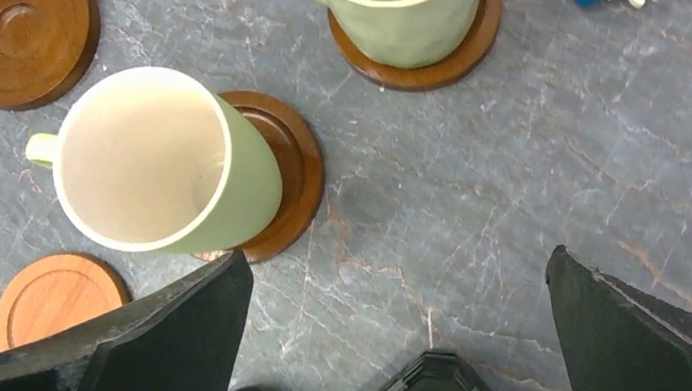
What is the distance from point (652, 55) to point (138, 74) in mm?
286

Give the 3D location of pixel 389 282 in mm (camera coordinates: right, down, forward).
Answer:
(27, 53, 319)

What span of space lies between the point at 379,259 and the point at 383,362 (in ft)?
0.20

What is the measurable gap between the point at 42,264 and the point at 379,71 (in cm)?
24.7

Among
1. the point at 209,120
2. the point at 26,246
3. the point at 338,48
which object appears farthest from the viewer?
the point at 26,246

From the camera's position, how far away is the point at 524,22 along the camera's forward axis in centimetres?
32.5

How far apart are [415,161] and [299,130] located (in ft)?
0.24

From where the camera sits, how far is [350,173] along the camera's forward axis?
33.4cm

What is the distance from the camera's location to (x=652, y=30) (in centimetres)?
30.8

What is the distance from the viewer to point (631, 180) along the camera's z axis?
298mm

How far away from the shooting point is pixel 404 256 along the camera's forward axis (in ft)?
1.05

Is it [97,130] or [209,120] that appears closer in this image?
[97,130]

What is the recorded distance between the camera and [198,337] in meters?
0.11

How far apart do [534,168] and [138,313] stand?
0.859ft

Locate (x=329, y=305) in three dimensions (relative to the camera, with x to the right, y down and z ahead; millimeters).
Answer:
(-9, 67, 324)

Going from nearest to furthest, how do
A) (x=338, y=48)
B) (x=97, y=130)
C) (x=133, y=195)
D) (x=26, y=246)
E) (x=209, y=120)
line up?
(x=97, y=130), (x=133, y=195), (x=209, y=120), (x=338, y=48), (x=26, y=246)

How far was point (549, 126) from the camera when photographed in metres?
0.31

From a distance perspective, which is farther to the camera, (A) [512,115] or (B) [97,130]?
(A) [512,115]

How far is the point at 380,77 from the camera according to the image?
32.8cm

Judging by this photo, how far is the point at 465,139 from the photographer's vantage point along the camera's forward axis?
322 millimetres

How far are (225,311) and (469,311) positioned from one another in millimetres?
208

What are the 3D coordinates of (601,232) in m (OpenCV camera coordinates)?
(0.151, 0.022, 0.297)

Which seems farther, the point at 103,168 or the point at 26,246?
the point at 26,246
